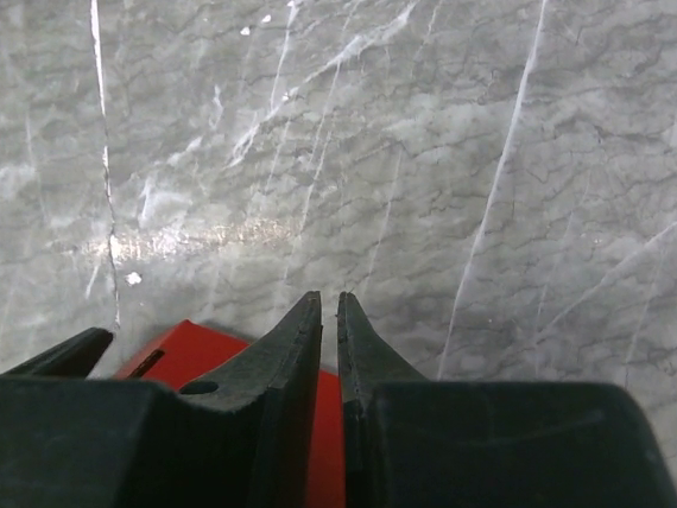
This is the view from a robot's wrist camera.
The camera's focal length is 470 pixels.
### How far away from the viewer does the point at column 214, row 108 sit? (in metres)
Somewhere near 0.207 m.

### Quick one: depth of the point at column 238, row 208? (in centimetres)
I'd say 20.5 cm.

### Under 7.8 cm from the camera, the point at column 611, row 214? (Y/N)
N

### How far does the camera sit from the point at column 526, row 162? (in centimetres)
Its depth is about 19.7 cm.

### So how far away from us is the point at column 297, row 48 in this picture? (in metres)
The point at column 297, row 48 sits about 0.206 m away.

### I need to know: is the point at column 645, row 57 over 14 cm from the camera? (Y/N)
Y

